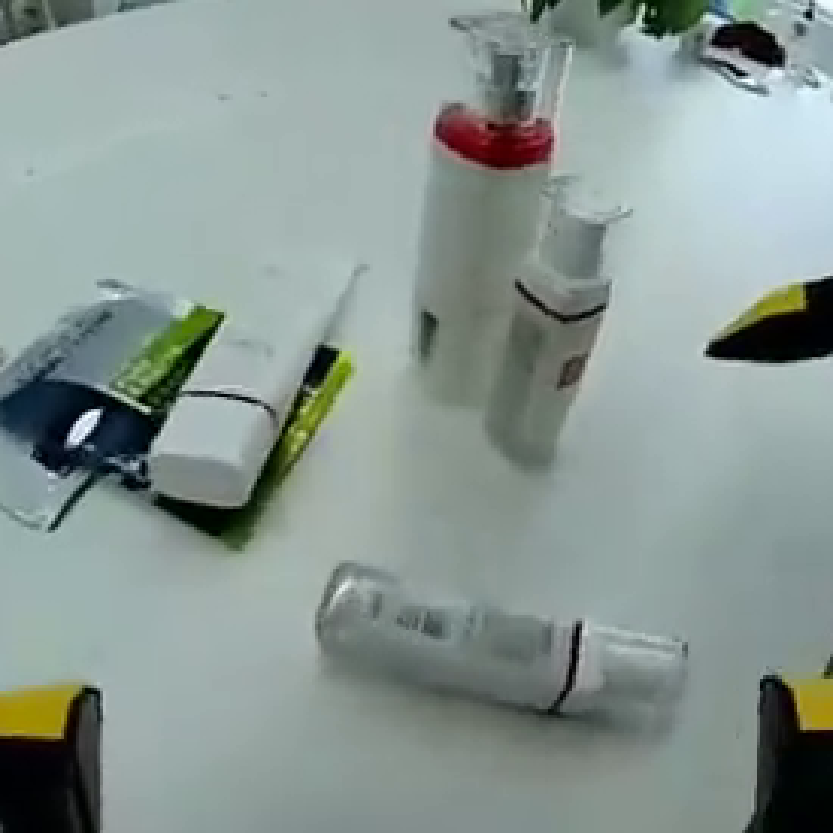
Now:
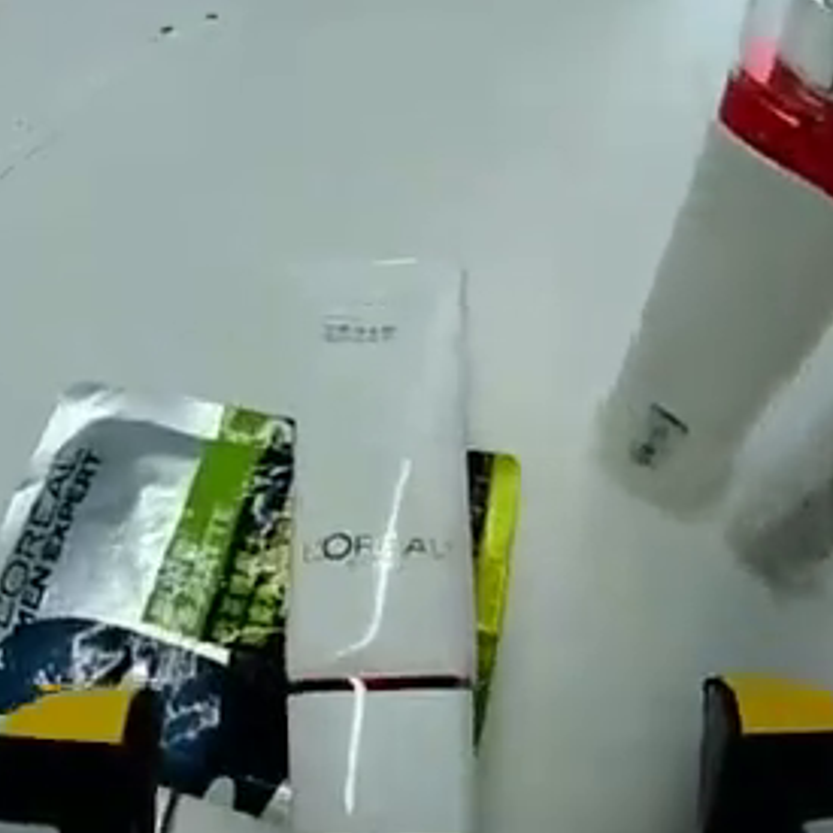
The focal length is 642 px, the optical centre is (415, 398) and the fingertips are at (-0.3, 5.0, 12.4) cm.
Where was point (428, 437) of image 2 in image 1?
[299, 322]
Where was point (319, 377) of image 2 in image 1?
[253, 291]
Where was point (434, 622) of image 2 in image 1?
[264, 380]
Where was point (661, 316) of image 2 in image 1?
[422, 251]
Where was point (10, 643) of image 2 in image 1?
[22, 391]
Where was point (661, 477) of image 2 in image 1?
[436, 370]
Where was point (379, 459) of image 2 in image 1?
[269, 332]
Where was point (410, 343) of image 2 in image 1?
[313, 288]
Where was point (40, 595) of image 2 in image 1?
[51, 369]
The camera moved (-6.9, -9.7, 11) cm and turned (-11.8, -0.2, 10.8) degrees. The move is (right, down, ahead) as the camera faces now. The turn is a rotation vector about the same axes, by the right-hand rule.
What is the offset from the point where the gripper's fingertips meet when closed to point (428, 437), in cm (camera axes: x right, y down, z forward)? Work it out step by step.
Match in image 1: (299, 322)
Lens distortion: small
Without the rotation = (299, 322) rotated by (11.8, 0.2, -10.8) degrees = (271, 208)
Disparity in y = 208 - 437 = -229 px
Pixels from centre = 208 - 398 = -190 px
Depth = (focal length · move down - pixels from centre · move ahead) / disparity = (642 · (-9.7) - (-190) · 11) / (-229) = (-6227.4 - (-2090)) / (-229) = -4137.4 / (-229) = 18.1 cm
Right of the camera = (x - centre x) · depth / focal length = (428 - 415) · 18.1 / 642 = 0.4 cm
Down from the camera = (y - centre y) · depth / focal length = (437 - 398) · 18.1 / 642 = 1.1 cm
From the fingertips = (right, down, depth) - fingertips = (0.4, 1.1, 18.1) - (-0.3, 5.0, 12.4) = (0.7, -3.9, 5.7) cm
Between the fingers? no
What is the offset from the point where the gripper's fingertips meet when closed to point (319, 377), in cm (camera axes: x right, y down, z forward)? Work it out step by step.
Match in image 1: (253, 291)
Lens distortion: small
Without the rotation = (253, 291) rotated by (11.8, 0.2, -10.8) degrees = (216, 184)
Disparity in y = 184 - 377 = -193 px
Pixels from centre = 184 - 398 = -214 px
Depth = (focal length · move down - pixels from centre · move ahead) / disparity = (642 · (-9.7) - (-214) · 11) / (-193) = (-6227.4 - (-2354)) / (-193) = -3873.4 / (-193) = 20.1 cm
Right of the camera = (x - centre x) · depth / focal length = (319 - 415) · 20.1 / 642 = -3.0 cm
Down from the camera = (y - centre y) · depth / focal length = (377 - 398) · 20.1 / 642 = -0.7 cm
From the fingertips = (right, down, depth) - fingertips = (-3.0, -0.7, 20.1) - (-0.3, 5.0, 12.4) = (-2.7, -5.7, 7.7) cm
Between the fingers? no
